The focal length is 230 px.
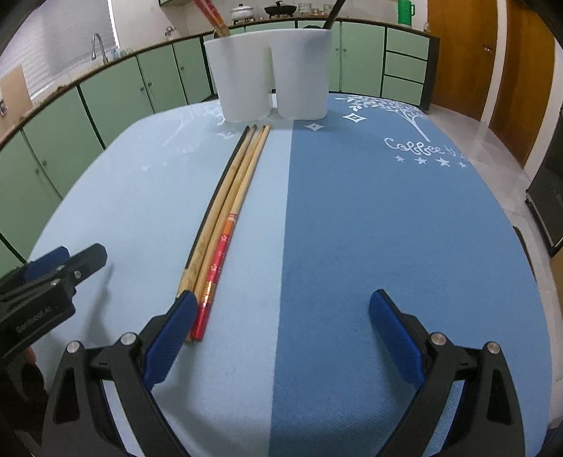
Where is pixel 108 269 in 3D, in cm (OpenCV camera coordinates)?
(-14.2, 3.3, 14.2)

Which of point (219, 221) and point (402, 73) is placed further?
point (402, 73)

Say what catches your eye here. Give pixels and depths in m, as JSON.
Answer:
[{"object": "white two-cup utensil holder", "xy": [272, 72], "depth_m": 0.227}, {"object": "darker blue mat", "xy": [393, 231], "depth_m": 0.144}]

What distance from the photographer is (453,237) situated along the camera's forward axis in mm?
135

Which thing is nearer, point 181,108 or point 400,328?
point 400,328

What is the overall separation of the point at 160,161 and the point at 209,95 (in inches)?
90.01

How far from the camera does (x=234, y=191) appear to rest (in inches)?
6.87

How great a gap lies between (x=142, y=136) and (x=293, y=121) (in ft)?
0.85

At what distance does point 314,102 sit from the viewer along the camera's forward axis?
9.74 inches

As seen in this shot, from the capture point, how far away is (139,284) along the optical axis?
132 mm

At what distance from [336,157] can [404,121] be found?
16.1 cm

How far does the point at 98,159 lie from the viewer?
290 mm

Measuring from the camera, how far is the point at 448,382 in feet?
0.14

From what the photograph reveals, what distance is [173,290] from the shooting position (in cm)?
12.8

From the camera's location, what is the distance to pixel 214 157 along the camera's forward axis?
22.3 centimetres

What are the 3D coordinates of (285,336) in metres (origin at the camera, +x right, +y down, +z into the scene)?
(0.002, 0.056, 0.107)

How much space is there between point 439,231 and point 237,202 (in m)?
0.16

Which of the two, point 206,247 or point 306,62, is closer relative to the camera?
point 206,247
